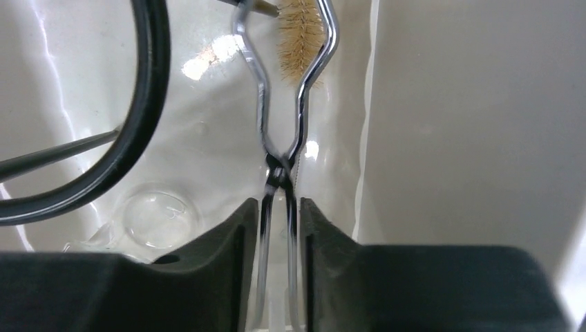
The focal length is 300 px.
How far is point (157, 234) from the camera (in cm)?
21.0
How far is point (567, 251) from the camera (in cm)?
5.7
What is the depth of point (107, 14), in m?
0.157
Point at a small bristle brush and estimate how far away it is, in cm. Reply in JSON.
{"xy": [301, 34], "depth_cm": 16.2}
